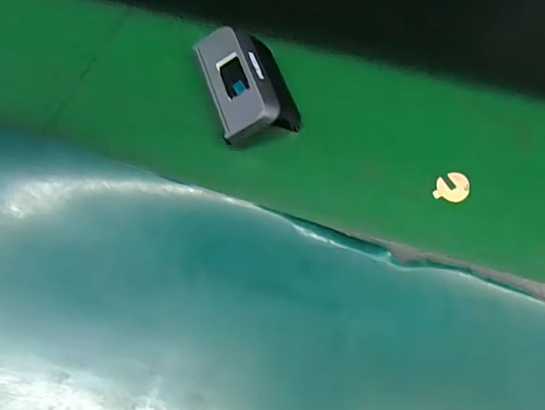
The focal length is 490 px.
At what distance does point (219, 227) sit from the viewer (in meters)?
0.248

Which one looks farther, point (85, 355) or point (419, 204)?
point (419, 204)

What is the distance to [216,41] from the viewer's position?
298 mm

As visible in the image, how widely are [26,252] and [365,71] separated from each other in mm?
232

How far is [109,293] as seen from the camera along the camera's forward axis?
0.791 feet

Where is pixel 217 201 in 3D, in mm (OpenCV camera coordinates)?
(-29, -2, 255)

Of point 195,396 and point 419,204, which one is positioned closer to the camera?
point 195,396

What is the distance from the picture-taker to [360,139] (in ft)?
1.055

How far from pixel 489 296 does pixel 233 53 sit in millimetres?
196

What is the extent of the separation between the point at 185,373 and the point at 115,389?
32mm

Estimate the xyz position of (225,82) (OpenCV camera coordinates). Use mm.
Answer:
(-28, -73, 291)

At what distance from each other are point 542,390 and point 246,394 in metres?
0.131

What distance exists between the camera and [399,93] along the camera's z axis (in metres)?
0.322

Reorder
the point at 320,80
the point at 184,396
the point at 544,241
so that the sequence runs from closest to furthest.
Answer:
the point at 184,396 → the point at 544,241 → the point at 320,80

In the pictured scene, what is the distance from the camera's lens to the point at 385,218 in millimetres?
318

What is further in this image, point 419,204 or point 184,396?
point 419,204

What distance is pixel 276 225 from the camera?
25.0 centimetres

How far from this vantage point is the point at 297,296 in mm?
233

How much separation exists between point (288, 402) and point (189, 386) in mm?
45

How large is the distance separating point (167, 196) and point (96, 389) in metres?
0.100

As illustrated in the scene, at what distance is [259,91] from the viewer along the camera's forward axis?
277 millimetres

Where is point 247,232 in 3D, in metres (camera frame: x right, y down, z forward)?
(-0.013, 0.014, 0.245)

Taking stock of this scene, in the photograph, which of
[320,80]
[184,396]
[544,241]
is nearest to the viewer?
[184,396]
